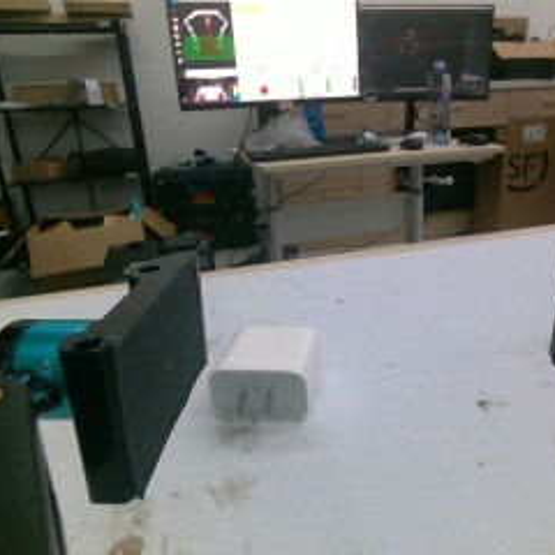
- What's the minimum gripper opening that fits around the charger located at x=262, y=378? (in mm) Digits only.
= 48
